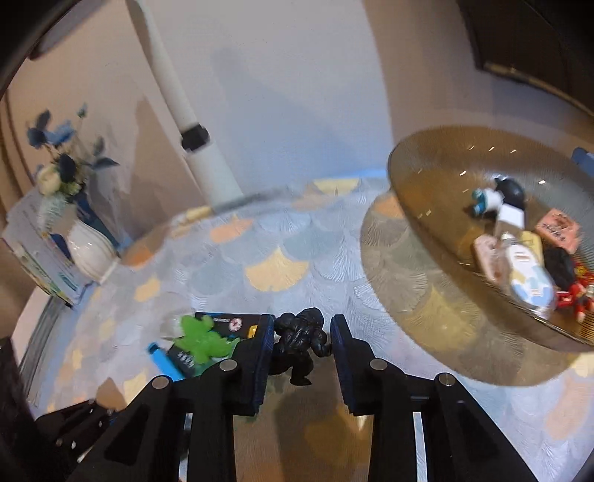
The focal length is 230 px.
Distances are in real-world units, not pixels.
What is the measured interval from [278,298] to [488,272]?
0.164 m

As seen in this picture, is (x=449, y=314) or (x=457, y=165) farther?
(x=457, y=165)

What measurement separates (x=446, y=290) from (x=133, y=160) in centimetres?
49.5

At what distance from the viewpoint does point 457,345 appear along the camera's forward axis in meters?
0.110

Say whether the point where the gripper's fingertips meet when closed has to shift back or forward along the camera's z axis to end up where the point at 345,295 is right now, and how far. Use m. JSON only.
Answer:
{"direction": "forward", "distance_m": 0.035}

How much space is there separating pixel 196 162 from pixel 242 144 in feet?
0.311

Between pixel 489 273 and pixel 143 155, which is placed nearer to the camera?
pixel 489 273

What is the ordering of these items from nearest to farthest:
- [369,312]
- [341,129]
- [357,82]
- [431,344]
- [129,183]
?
[431,344] < [369,312] < [357,82] < [341,129] < [129,183]

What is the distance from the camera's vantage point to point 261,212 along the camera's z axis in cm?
25.5

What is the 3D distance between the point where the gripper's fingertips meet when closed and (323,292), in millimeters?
48

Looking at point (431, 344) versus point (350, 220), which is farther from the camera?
point (350, 220)

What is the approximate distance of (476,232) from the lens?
16.2 cm

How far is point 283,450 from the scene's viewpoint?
0.325 feet

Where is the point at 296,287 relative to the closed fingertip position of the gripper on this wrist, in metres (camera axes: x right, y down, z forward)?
(-0.004, -0.016, 0.055)

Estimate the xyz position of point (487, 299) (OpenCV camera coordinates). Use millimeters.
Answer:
(78, 16, 71)

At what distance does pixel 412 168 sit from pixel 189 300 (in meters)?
0.241

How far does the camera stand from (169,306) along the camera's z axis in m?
0.213

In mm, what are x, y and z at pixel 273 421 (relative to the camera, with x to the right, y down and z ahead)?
(-16, 97, 114)

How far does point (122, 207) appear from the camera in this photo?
391mm

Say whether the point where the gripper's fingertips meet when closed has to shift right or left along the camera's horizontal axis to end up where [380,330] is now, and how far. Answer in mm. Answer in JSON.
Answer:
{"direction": "right", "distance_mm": 51}

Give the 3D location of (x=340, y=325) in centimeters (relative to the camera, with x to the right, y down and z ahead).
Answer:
(1.9, 3.0, 10.3)

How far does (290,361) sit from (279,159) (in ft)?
0.957

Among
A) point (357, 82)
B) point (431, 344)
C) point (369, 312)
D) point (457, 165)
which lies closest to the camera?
point (431, 344)

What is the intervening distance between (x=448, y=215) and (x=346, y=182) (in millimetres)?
124

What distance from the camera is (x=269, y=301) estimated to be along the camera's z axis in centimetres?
18.1

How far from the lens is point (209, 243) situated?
0.805 ft

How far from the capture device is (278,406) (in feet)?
0.397
